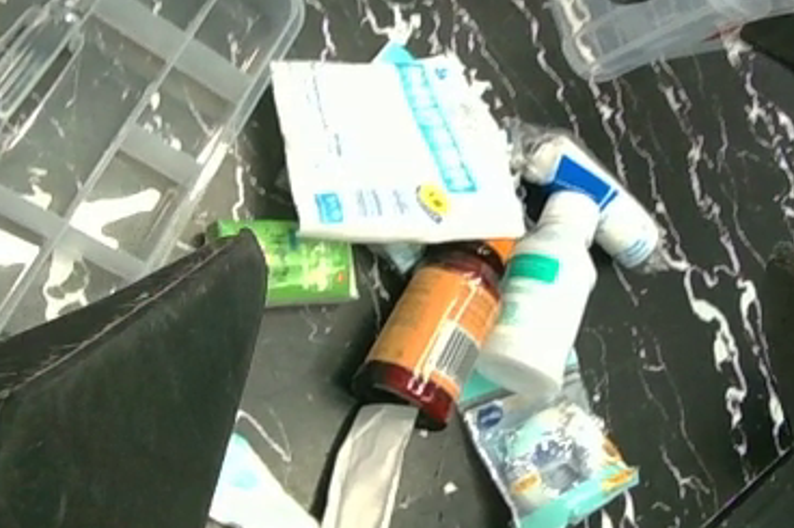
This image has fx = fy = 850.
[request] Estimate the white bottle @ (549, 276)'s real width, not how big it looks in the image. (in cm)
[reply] 4.1 centimetres
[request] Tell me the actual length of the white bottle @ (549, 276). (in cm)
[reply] 10.5 centimetres
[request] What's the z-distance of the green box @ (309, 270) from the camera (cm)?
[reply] 35.3 centimetres
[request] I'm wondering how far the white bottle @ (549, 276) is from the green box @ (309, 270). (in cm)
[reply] 11.4 centimetres
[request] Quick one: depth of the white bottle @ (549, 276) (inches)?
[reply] 15.9 inches
